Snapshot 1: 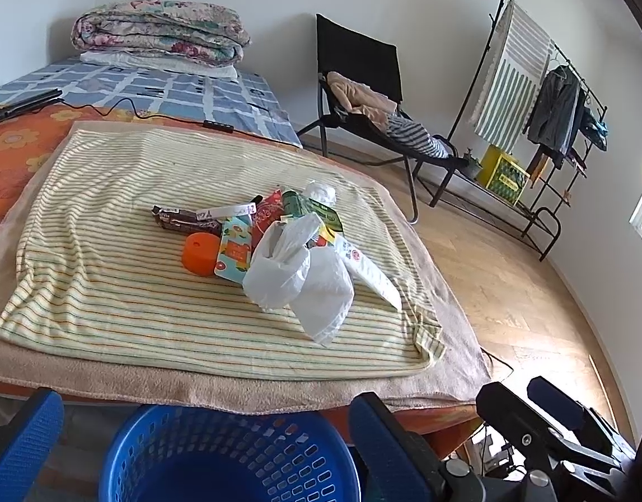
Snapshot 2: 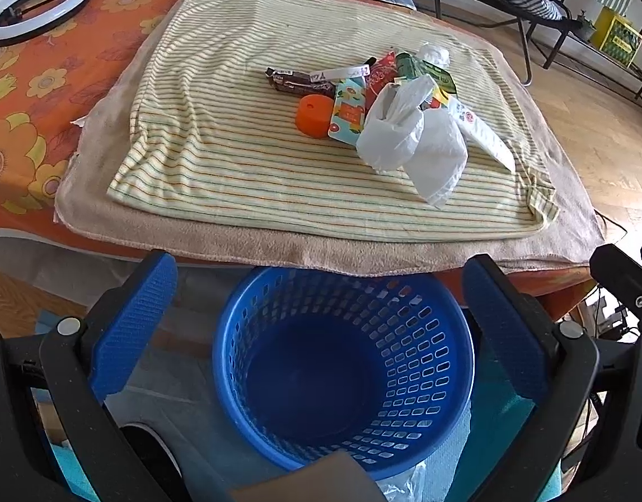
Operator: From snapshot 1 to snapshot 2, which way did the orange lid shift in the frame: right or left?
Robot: Right.
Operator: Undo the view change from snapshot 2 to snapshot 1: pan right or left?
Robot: Left.
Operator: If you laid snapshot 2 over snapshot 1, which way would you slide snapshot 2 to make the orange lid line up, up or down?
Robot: Down.
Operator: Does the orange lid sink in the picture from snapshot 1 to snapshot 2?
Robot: No.
